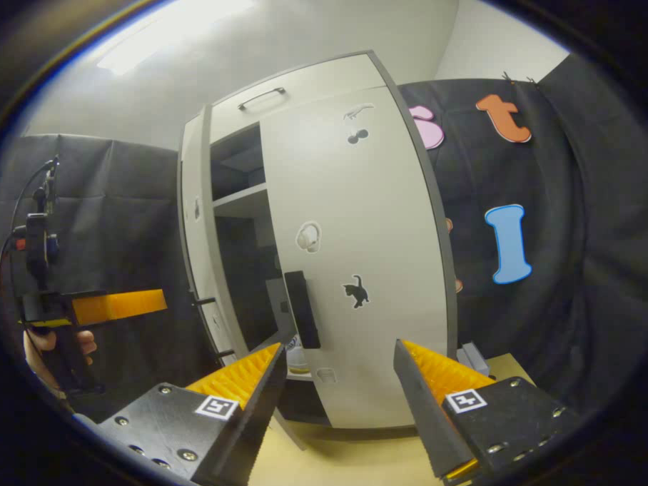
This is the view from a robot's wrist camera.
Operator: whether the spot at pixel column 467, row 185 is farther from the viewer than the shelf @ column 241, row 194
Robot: Yes.
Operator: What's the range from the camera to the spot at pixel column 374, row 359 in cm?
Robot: 36.3
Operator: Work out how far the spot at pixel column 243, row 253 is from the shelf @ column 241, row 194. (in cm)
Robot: 26.3
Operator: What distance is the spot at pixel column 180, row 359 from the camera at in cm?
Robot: 73.0
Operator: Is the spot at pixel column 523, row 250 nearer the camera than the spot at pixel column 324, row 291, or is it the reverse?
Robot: spot at pixel column 324, row 291
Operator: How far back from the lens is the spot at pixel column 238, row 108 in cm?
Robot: 41.6
